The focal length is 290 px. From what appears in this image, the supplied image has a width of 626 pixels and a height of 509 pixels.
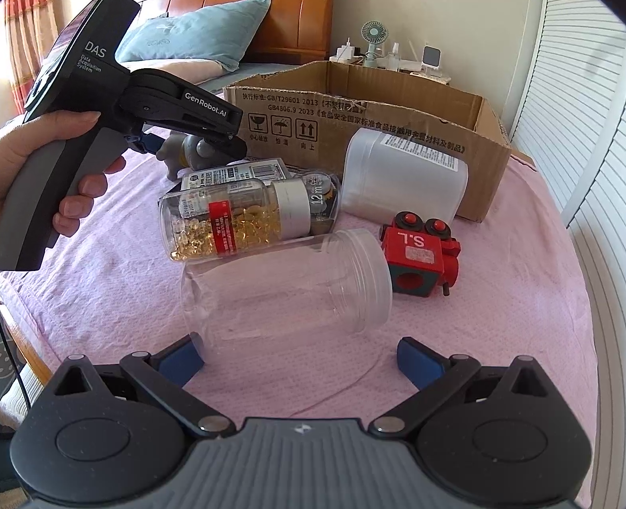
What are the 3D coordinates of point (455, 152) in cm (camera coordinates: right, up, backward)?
(10.7, 7.7, -19.5)

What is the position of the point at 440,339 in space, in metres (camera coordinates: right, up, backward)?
(0.075, -0.049, -0.157)

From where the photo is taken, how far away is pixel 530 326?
0.528 ft

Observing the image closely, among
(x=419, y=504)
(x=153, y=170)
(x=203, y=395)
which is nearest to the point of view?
(x=419, y=504)

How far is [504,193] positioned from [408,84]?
21.9 cm

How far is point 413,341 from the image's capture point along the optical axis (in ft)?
0.408

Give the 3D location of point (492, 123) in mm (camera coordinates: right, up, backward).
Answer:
(192, 142, -252)

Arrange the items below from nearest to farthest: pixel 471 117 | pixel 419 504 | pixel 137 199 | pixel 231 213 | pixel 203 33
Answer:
pixel 419 504 → pixel 231 213 → pixel 137 199 → pixel 471 117 → pixel 203 33

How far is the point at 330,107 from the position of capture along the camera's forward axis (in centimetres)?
21.5

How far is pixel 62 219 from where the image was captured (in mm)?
144

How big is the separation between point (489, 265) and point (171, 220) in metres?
0.228

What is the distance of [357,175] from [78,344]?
0.711ft

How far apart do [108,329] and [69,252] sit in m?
0.105

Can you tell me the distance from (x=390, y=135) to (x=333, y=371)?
0.163m

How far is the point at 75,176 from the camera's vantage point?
0.143 metres

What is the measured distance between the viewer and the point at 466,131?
7.11 inches

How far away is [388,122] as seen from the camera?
8.04 inches

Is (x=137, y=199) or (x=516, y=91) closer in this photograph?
(x=137, y=199)

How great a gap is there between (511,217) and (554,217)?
0.252 feet

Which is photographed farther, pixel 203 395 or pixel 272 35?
pixel 272 35

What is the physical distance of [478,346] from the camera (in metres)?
0.153

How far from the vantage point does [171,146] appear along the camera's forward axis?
23.8cm

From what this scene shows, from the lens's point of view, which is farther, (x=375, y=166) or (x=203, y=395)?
(x=375, y=166)
